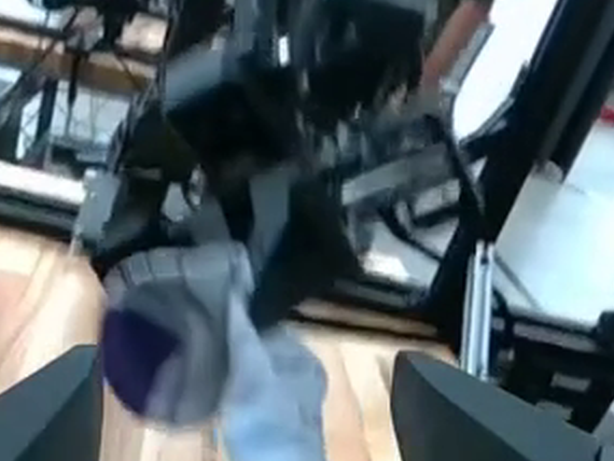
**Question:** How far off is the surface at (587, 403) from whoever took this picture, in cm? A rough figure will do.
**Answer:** Roughly 91 cm from the viewpoint.

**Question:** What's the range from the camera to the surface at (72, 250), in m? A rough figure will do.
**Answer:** The surface at (72, 250) sits about 0.75 m away.

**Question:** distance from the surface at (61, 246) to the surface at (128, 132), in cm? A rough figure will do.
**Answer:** roughly 15 cm

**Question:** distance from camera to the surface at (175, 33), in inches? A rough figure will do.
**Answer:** The surface at (175, 33) sits about 26 in away.

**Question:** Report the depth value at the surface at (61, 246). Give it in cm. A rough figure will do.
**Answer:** 75 cm from the camera.

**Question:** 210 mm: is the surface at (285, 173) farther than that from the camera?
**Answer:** yes

